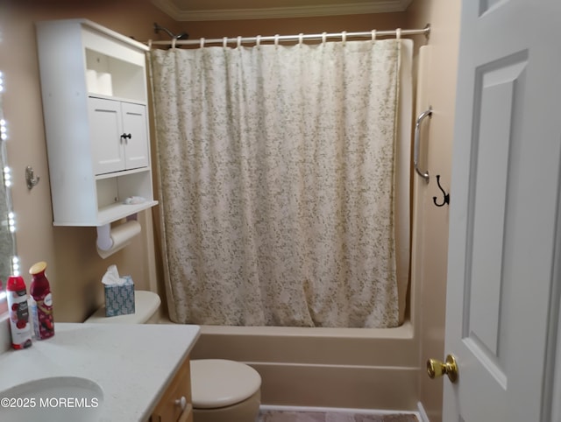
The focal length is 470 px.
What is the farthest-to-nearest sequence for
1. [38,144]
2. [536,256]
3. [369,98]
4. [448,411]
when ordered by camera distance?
[369,98] → [38,144] → [448,411] → [536,256]

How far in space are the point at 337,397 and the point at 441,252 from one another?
41.4 inches

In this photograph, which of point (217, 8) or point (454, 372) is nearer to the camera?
point (454, 372)

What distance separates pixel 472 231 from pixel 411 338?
170 centimetres

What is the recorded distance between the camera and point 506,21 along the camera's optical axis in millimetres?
810

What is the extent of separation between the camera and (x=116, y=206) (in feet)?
6.73

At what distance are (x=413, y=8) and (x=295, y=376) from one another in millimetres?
2156

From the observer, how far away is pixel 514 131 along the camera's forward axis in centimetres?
79

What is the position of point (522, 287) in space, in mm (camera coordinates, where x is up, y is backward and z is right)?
(-123, -751, 390)

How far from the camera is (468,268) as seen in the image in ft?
3.29

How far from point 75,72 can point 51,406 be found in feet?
3.53

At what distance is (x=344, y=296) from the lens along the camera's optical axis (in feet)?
8.68

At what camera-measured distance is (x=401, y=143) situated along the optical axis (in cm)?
248

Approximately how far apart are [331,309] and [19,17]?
2007 millimetres

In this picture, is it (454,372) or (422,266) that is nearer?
(454,372)

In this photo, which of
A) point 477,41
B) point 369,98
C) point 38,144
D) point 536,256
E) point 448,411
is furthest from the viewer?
point 369,98

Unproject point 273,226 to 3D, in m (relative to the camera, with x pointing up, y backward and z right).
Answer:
(-0.09, -2.59, -0.04)

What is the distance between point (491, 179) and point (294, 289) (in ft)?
6.08

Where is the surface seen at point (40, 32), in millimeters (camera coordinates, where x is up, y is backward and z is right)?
(615, -1610, -827)

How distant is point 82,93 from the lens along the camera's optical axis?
163 cm

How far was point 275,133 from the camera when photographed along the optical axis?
8.25 feet

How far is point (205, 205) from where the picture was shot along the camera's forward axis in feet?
8.50

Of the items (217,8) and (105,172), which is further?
(217,8)
